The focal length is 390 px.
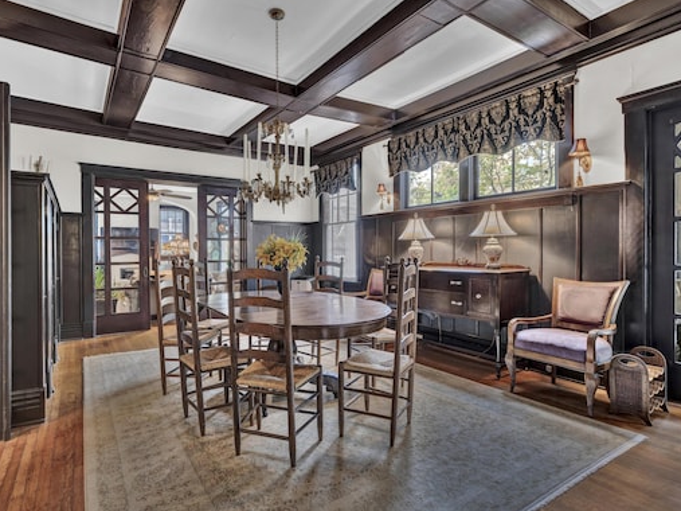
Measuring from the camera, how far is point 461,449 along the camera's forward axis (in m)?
2.29

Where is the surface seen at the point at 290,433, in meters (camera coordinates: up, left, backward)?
(-0.96, 0.27, -2.07)

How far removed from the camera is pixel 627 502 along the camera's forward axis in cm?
186

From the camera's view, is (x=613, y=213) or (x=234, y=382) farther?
(x=613, y=213)

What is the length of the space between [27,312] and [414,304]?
262cm

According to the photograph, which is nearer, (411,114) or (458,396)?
(458,396)

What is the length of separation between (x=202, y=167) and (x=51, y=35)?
3253 millimetres

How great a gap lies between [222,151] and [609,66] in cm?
502

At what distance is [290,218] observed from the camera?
7040 millimetres

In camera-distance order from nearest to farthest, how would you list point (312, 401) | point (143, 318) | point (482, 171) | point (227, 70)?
point (312, 401) → point (227, 70) → point (482, 171) → point (143, 318)

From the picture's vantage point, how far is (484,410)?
2.86m

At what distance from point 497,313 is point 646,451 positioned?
1.48 metres

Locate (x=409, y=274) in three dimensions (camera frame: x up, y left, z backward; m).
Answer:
(-0.13, -0.44, -2.59)

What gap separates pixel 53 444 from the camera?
7.40 feet

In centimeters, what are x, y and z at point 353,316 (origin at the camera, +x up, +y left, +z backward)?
(-39, -8, -246)

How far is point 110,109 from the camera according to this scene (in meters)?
4.52

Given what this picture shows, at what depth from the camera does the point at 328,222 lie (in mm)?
6954

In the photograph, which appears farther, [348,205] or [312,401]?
[348,205]

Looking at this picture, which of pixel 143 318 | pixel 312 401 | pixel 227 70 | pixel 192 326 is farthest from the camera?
pixel 143 318

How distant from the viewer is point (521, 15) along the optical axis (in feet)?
9.45

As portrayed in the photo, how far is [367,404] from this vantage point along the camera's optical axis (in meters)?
2.75

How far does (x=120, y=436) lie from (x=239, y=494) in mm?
1048

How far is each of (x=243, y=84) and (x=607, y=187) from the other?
342cm
